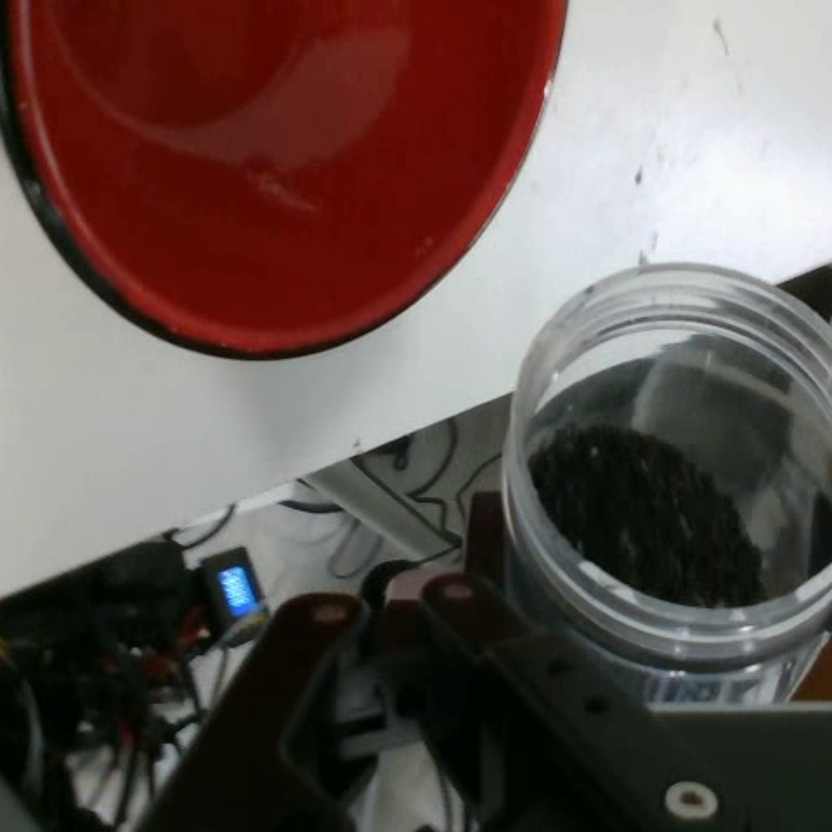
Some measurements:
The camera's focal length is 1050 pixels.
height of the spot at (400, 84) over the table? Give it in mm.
28mm
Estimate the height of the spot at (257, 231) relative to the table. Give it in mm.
31mm
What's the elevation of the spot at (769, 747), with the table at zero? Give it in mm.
217mm
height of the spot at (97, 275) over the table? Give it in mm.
61mm
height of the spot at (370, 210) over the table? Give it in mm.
38mm
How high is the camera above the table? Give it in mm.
241mm
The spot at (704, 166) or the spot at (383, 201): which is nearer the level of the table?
the spot at (704, 166)
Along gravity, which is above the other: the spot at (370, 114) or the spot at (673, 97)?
the spot at (370, 114)
